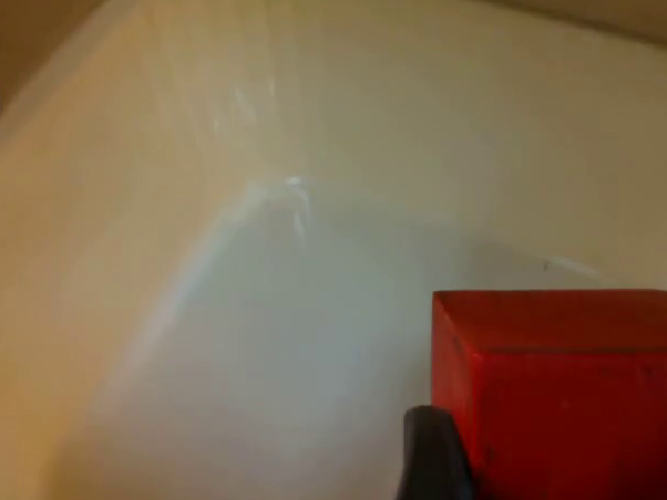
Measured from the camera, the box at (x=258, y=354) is 303 millimetres away.
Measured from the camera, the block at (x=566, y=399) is 102 millimetres away.
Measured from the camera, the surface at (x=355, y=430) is 281 millimetres away.
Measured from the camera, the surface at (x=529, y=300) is 133 millimetres away.
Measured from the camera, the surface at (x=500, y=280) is 321 millimetres away.
